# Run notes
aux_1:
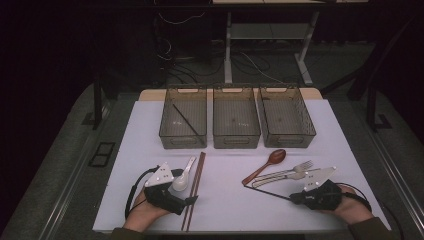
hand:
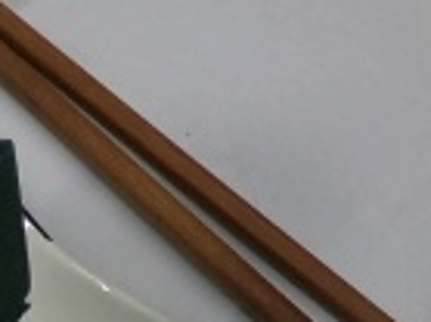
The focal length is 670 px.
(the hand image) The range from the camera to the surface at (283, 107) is 175 mm.
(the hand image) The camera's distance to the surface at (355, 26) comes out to 195 mm.
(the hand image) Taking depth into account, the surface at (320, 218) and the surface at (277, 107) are 35 mm apart.
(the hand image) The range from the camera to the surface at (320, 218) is 154 mm.
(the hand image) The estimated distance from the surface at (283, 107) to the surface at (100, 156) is 49 mm.
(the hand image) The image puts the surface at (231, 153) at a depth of 165 mm.
